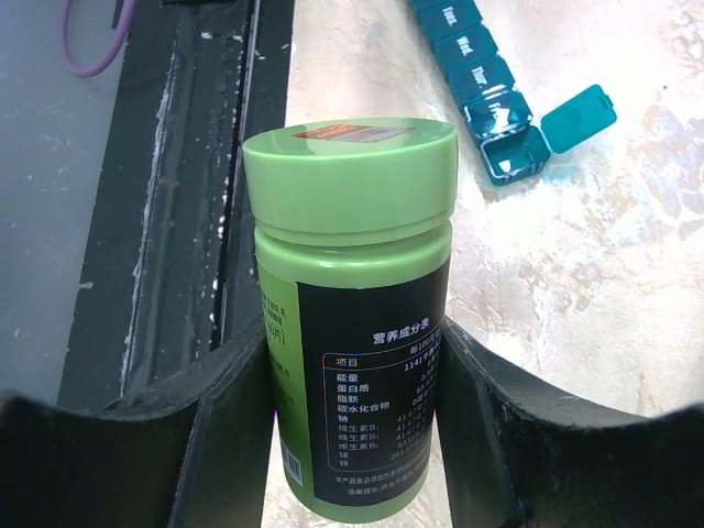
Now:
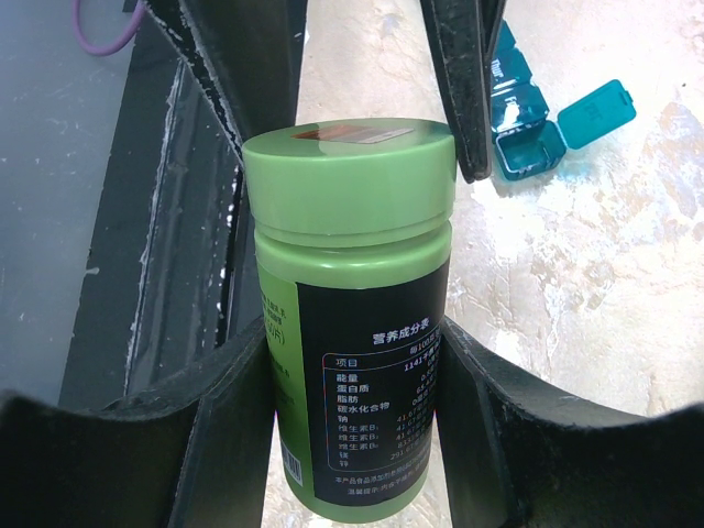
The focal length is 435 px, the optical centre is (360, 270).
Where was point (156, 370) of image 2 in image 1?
[152, 379]
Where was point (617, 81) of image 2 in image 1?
[598, 86]
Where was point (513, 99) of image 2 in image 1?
[497, 105]
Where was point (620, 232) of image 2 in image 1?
[607, 234]
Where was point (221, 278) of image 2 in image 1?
[214, 289]
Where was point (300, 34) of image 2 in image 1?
[287, 46]
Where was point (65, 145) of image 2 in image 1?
[57, 161]
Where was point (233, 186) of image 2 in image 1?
[224, 198]
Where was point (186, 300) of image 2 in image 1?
[179, 312]
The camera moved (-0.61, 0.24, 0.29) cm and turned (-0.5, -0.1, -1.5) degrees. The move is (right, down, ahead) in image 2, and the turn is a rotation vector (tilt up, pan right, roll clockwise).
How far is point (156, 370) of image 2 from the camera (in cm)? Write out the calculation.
Same point in image 1: (152, 379)
Lens distortion: small
Corrected for the turn = (152, 379) rotated by (0.5, 0.1, 1.5) degrees = (151, 369)
Disparity in x = 151 - 156 = -5 px, too small to triangulate
Estimated depth ≈ 29.8 cm
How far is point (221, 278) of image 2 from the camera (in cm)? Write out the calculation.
Same point in image 1: (214, 289)
Lens distortion: small
Corrected for the turn = (214, 289) rotated by (0.5, 0.1, 1.5) degrees = (214, 281)
Disparity in x = 214 - 221 = -7 px, too small to triangulate
Estimated depth ≈ 30.8 cm
